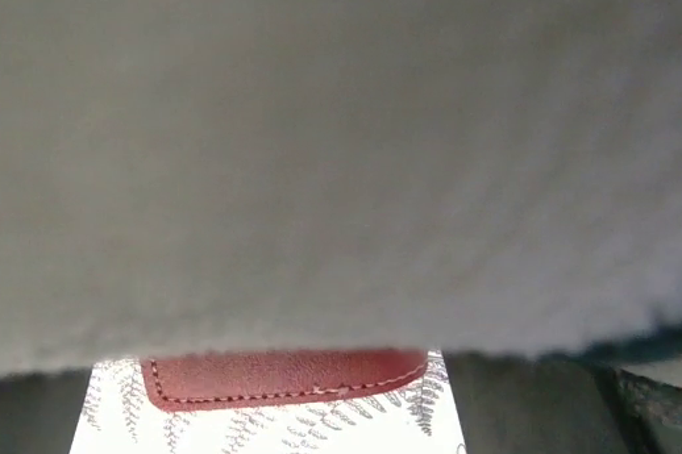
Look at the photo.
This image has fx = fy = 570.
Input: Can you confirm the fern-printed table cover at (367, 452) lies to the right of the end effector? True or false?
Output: True
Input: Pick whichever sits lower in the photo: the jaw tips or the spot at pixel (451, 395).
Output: The spot at pixel (451, 395)
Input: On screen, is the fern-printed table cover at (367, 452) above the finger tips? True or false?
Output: False
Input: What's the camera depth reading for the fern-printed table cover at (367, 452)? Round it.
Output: 18 cm
